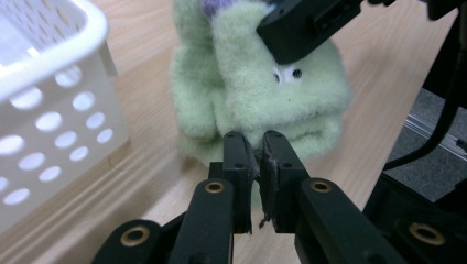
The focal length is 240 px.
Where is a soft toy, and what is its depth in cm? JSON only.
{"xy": [246, 95], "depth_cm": 10.7}
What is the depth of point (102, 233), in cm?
12.1
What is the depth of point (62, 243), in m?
0.12
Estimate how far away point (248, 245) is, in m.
0.13
